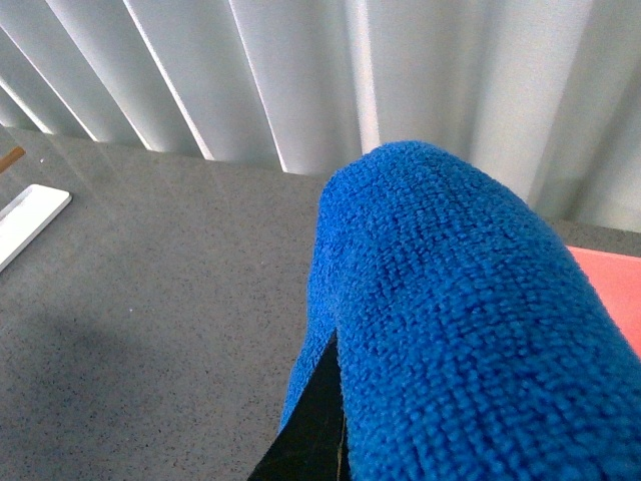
sensor-to-towel at pixel <451, 302> distance (inches) = 2.5
the spot at pixel <222, 297> distance from lens (inches) = 20.4
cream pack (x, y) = not in this picture
